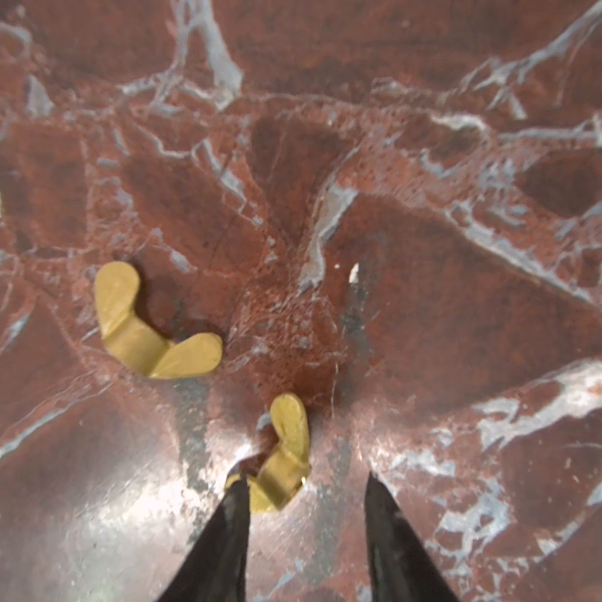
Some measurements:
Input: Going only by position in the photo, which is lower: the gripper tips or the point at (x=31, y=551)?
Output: the point at (x=31, y=551)
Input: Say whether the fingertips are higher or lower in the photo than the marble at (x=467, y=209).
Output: lower
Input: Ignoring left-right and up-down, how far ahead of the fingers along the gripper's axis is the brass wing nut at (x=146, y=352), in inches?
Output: 0.6 inches
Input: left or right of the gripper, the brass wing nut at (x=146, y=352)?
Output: left
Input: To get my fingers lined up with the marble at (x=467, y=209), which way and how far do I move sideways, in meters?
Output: right: 0.049 meters
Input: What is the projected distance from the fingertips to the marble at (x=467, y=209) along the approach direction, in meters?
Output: 0.037 meters
